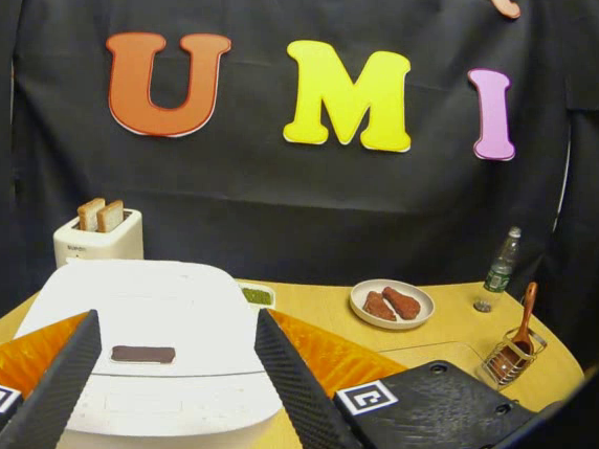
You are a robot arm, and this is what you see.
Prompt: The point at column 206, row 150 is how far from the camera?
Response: ~73.4 cm.

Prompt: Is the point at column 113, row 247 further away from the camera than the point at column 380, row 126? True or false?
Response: False.

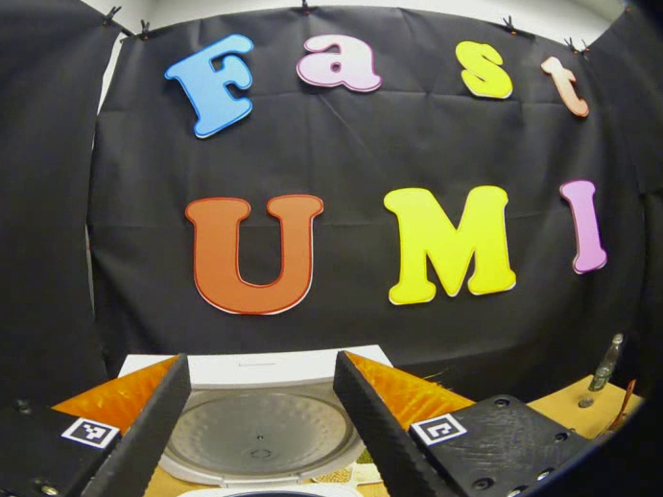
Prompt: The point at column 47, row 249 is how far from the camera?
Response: ~43.6 cm.

